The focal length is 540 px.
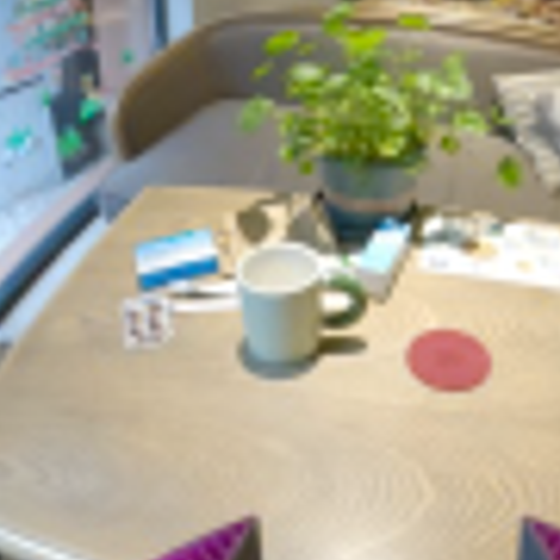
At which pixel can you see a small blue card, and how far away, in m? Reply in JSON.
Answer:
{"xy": [177, 264], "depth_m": 0.672}

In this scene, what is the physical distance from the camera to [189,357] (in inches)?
22.60

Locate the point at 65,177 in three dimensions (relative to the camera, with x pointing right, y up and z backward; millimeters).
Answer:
(-673, 319, -1570)

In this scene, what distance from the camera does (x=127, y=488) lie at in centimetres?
44.8

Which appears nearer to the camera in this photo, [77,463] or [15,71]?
[77,463]

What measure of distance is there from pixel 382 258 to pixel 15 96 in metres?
1.163

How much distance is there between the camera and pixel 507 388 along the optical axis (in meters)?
0.503

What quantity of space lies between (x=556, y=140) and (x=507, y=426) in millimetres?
1094

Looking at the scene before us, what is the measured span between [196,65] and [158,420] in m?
1.375

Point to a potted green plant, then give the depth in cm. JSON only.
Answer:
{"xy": [364, 115], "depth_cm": 63.6}

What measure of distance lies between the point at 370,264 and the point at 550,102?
3.335 feet

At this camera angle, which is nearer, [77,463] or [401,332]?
[77,463]

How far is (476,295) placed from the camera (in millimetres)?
624

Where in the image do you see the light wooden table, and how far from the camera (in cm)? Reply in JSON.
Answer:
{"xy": [320, 500], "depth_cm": 42.6}

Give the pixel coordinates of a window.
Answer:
(9,34)

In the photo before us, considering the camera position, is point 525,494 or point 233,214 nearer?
point 525,494

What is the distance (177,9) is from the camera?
1822 millimetres

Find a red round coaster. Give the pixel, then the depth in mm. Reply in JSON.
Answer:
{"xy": [451, 364], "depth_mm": 536}

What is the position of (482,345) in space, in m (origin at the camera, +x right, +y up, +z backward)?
(0.216, -0.069, -0.554)

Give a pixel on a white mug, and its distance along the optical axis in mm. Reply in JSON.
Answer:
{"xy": [289, 308], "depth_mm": 510}

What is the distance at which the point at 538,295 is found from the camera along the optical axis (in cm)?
61.6

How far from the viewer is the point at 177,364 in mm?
568

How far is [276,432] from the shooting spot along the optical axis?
1.596 feet
